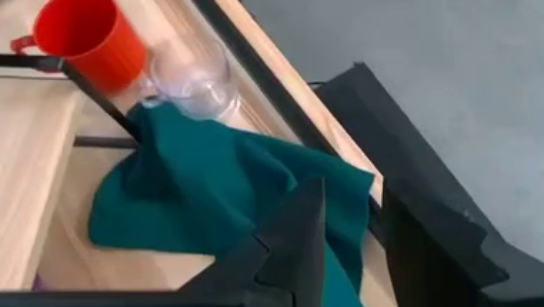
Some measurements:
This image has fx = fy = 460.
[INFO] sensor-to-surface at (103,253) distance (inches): 19.1
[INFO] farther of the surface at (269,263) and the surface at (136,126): surface at (136,126)
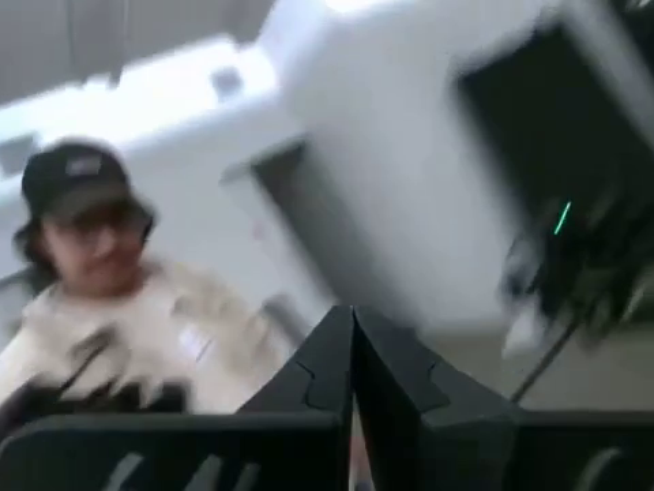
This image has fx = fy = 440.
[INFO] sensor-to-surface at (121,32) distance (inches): 111.4
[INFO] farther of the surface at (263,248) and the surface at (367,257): surface at (367,257)
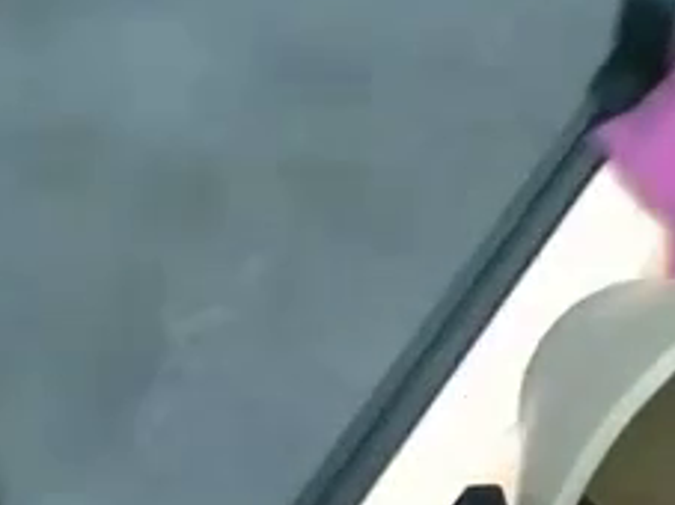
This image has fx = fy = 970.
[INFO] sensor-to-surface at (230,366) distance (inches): 49.4
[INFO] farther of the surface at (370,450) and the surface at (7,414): surface at (7,414)
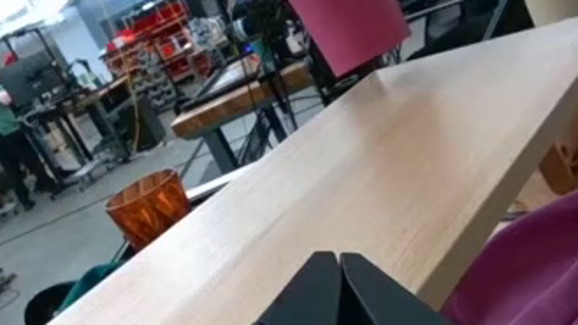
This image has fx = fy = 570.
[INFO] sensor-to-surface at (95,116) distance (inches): 216.0
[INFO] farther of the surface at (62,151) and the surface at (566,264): surface at (62,151)
